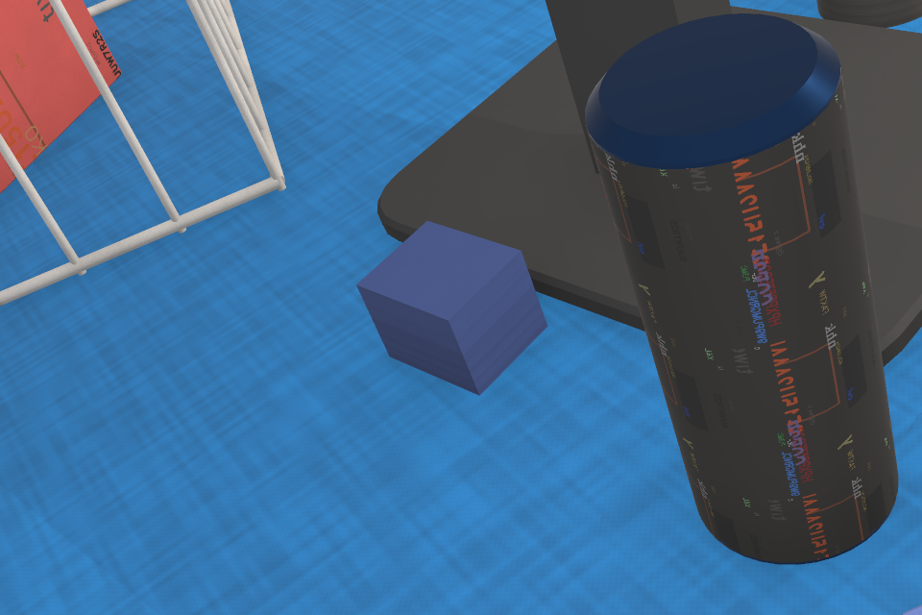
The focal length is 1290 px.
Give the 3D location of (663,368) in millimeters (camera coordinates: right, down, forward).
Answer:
(48, 14, 303)

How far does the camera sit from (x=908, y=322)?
37.0cm

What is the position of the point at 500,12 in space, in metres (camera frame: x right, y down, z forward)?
(0.019, -0.141, 0.613)

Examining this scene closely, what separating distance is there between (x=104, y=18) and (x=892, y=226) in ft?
1.712

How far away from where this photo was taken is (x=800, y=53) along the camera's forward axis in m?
0.260

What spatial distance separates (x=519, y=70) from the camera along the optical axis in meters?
0.566

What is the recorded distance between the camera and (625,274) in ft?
1.385

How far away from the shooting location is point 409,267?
1.382 feet

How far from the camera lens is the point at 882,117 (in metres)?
0.444

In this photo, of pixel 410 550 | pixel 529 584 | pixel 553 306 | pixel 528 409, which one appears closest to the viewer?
pixel 529 584

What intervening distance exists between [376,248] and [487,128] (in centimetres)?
6.9

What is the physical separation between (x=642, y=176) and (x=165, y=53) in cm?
49.5

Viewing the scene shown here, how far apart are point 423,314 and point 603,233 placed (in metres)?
0.077

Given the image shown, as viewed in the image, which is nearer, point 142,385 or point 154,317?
point 142,385

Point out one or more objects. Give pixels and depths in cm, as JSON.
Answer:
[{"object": "can", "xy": [753, 278], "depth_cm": 26.6}]

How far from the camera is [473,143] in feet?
1.680

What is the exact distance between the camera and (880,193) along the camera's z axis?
0.414 m

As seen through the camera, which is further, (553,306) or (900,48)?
(900,48)
